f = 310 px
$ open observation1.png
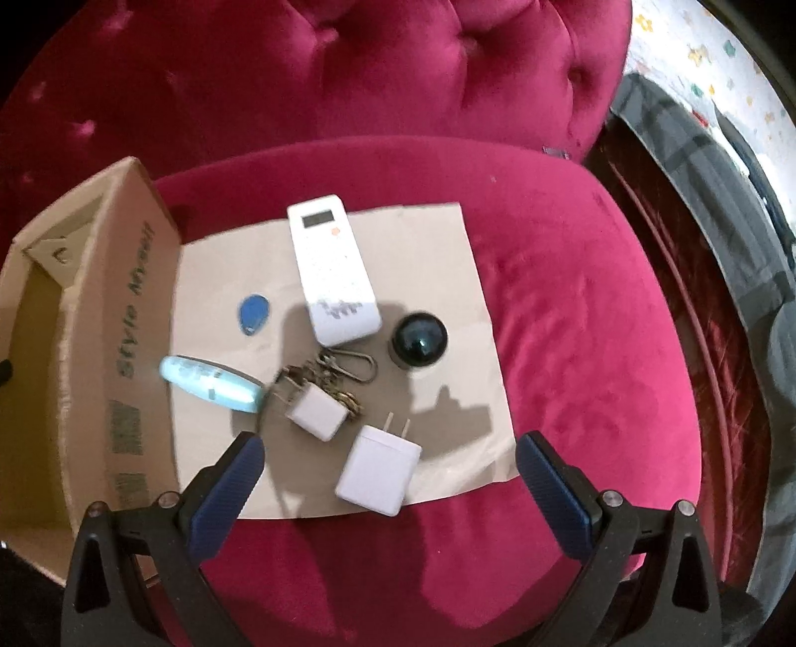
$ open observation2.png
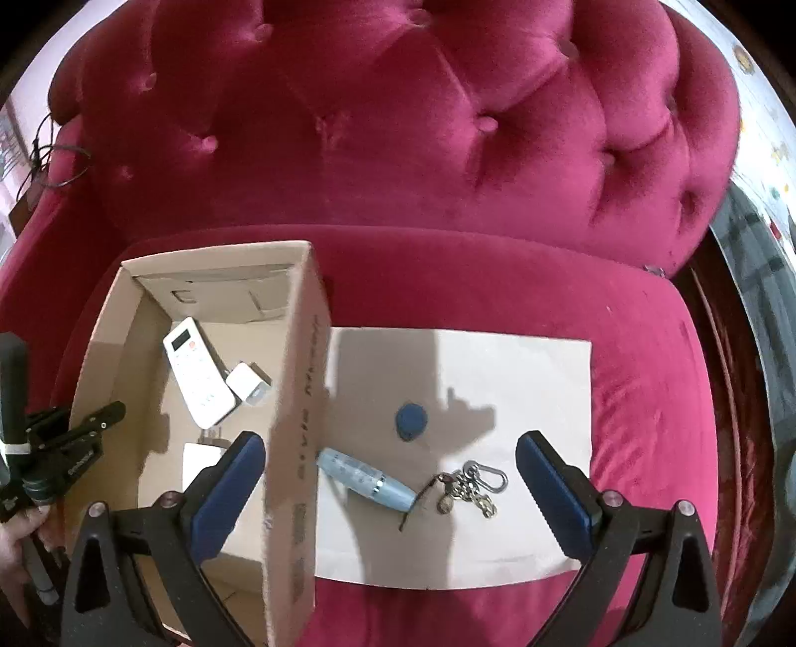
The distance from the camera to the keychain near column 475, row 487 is 241 millimeters.
